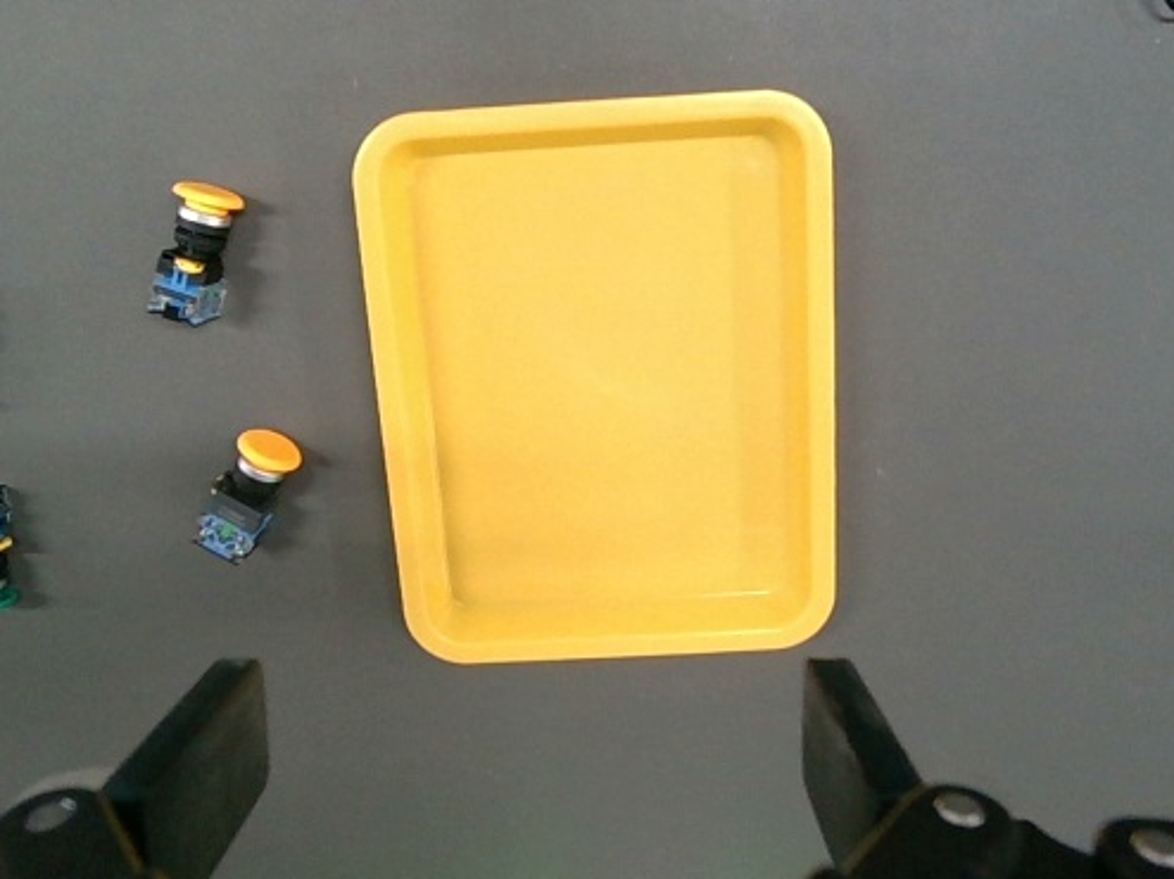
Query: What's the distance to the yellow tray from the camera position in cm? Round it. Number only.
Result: 55
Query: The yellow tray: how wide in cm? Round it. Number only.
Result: 26
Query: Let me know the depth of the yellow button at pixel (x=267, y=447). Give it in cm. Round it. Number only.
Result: 56
